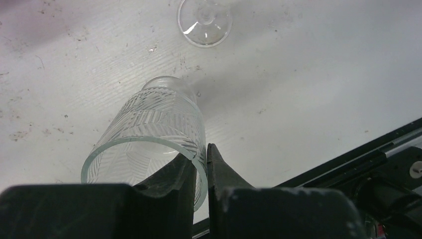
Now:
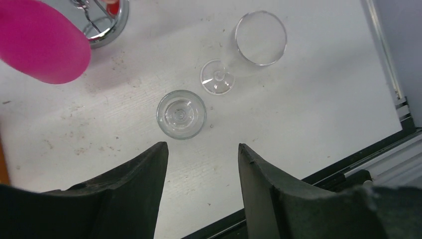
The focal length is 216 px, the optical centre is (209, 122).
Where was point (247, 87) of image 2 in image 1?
[250, 34]
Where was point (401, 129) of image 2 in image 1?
out of view
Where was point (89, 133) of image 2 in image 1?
[25, 111]
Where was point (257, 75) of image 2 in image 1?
[266, 13]
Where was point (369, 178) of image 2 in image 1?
[420, 158]
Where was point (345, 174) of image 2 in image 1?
[386, 153]
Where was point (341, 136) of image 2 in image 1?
[387, 102]
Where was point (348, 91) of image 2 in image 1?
[408, 33]
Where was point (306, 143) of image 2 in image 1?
[335, 114]
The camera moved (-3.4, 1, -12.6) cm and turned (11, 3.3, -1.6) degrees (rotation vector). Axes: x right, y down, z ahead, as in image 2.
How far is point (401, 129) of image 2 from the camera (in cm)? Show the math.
Match in image 1: out of view, so can't triangulate
Depth by eye ~ 48.5 cm
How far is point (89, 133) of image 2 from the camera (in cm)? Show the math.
Match in image 1: (25, 111)
Lens distortion: small
Corrected for the turn = (25, 111) rotated by (-11, -3.3, 1.6) degrees = (1, 148)
Parallax in x = 1 - 89 = -88 px
Pixels from centre = 1 - 209 = -208 px
Depth = (focal length * move right - pixels from centre * move ahead) / parallax = (216 * (-3.4) - (-208) * (-12.6)) / (-88) = (-734.4 - 2620.8) / (-88) = -3355.2 / (-88) = 38.1 cm
